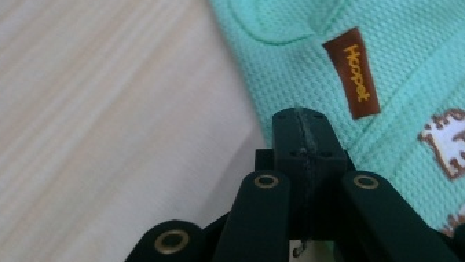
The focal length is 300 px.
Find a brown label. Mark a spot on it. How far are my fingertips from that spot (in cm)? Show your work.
Where the fingertips would meet: at (296, 134), depth ≈ 11.4 cm
Brown label: at (351, 73), depth ≈ 10.0 cm
Ahead = object depth − fingertip depth = 10.0 − 11.4 = -1.4 cm
Right of the fingertips ≈ 1.7 cm
Down from the fingertips ≈ -2.1 cm
Straight-line distance = √(ahead² + right² + down²) = √((-1.4)² + 1.7² + (-2.1)²) = 3.0 cm
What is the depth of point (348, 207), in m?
0.065
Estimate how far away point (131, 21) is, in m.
0.139
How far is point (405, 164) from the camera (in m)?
0.092
